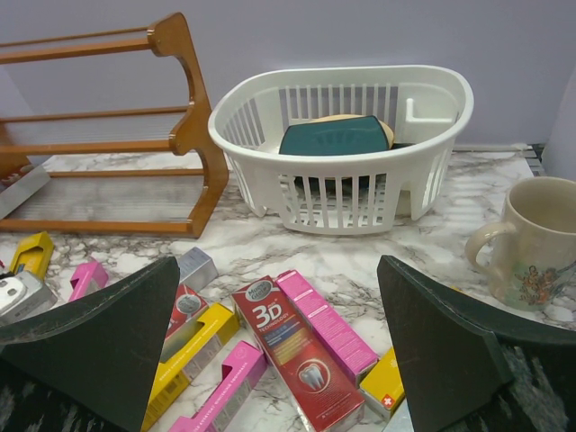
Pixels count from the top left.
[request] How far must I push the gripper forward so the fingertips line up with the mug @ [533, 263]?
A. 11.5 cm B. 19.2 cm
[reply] A.
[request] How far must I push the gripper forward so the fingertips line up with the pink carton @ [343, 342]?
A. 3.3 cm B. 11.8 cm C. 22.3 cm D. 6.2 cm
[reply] D.
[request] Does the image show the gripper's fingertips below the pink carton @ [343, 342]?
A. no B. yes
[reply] A.
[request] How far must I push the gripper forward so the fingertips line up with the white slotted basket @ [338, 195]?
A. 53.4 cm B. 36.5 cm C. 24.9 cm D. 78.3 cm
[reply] C.
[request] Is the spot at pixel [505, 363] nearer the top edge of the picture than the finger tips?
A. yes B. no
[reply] B.
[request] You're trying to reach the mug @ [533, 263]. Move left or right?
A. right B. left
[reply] A.
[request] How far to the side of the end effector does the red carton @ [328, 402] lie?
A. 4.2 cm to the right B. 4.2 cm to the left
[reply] A.
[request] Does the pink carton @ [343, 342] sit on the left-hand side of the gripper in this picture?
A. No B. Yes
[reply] A.
